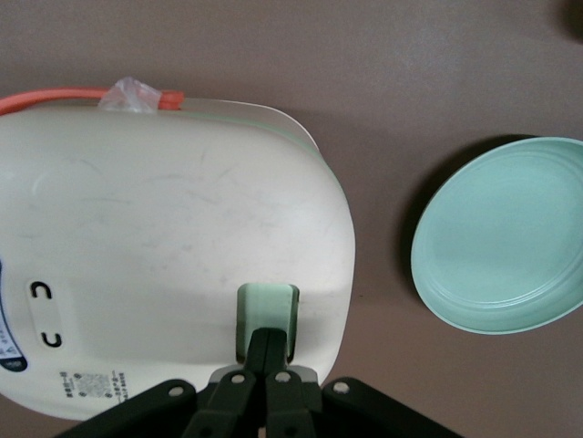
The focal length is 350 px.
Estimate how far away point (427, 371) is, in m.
0.407
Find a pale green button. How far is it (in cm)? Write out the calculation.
Pixel: (267, 306)
Edge pixels: (236, 322), (296, 322)
Size in pixels = 296 - 236 = 60 px
True size ≈ 2.6 cm
Distance = focal length × true size / size in pixels = 350 × 2.6 / 60 = 15.2 cm
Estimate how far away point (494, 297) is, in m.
0.359
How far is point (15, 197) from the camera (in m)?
0.129
